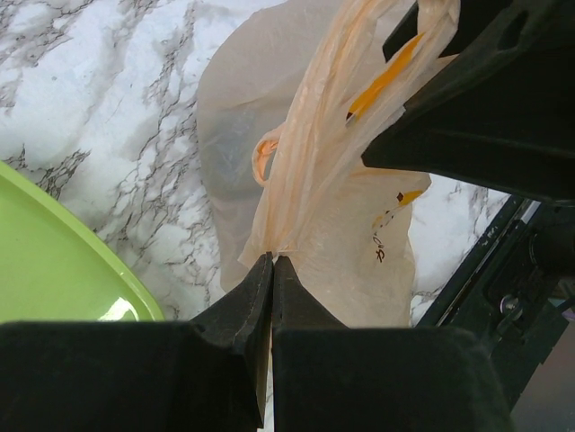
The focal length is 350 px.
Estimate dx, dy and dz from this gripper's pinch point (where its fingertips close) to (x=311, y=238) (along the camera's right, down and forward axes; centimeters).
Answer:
(1.6, -1.1, 0.4)

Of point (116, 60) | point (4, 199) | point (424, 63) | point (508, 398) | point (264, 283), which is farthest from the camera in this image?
point (508, 398)

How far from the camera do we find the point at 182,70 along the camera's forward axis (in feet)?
1.221

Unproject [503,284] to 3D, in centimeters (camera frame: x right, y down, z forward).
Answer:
(25.4, 7.6, 41.4)

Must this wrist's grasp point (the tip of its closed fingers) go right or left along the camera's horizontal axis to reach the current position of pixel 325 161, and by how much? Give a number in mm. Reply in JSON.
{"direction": "right", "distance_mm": 21}

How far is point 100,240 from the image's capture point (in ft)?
0.860

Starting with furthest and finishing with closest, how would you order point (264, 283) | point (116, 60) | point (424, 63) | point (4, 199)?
point (116, 60), point (4, 199), point (424, 63), point (264, 283)

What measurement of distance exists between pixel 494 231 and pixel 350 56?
1.272ft

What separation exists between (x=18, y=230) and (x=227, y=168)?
203mm

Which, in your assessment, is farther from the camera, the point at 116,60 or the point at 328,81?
the point at 116,60

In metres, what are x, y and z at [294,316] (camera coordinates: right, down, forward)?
(0.001, 0.023, 0.083)

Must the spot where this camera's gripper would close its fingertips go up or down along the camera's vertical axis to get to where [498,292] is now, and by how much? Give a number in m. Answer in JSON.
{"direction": "down", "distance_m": 0.067}

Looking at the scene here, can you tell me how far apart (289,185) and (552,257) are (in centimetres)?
40.0

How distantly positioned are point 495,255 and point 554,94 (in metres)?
0.376

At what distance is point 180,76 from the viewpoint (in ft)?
1.217

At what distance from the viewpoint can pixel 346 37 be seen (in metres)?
0.122

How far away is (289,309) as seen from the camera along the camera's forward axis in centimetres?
8.8

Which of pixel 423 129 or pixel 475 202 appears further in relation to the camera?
pixel 475 202

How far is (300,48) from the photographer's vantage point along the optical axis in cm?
25.7

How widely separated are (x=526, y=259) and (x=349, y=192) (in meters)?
0.370

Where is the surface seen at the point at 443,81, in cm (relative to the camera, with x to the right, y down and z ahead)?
(4.8, -4.3, 10.9)

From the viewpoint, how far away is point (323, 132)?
138mm

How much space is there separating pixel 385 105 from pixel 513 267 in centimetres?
38.0

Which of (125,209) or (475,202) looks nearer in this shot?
(125,209)

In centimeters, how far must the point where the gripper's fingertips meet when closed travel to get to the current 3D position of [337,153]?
5.3

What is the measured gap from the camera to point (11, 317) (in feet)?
1.021

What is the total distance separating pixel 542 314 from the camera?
42.0 centimetres
